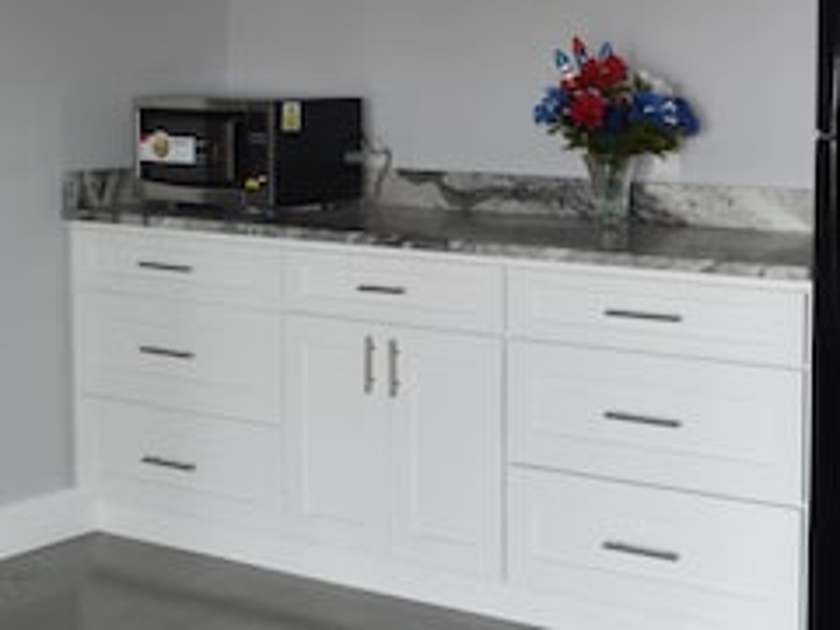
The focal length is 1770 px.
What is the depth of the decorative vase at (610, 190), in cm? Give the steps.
Endpoints: (610, 155), (610, 226)
True size ≈ 16.7 cm
Size in the image = 226 - 155 = 71 px
Distance from the camera = focal length * true size / size in the image = 1770 * 16.7 / 71 = 416.3 cm
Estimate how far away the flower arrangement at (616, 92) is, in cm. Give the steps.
Endpoints: (555, 51), (692, 140)
True size ≈ 38.1 cm
Size in the image = sqrt((692 - 555)^2 + (140 - 51)^2) = 163 px
Distance from the camera = focal length * true size / size in the image = 1770 * 38.1 / 163 = 413.7 cm
